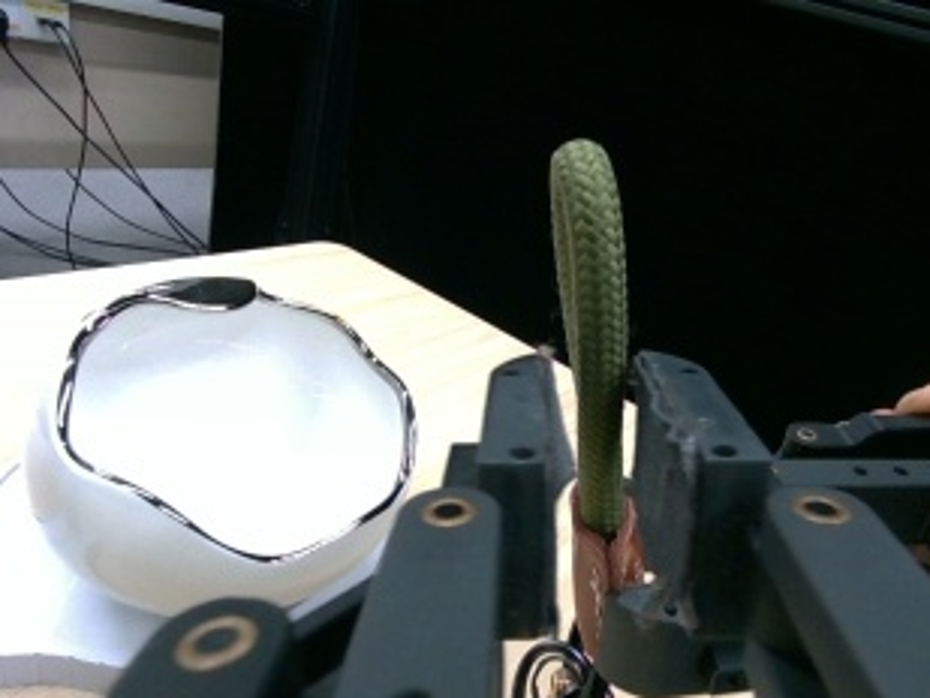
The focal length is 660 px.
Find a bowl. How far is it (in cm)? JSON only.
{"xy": [224, 434], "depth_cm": 29.0}
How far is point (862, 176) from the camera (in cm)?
83.0
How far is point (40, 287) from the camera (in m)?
0.44
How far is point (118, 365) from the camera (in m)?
0.24
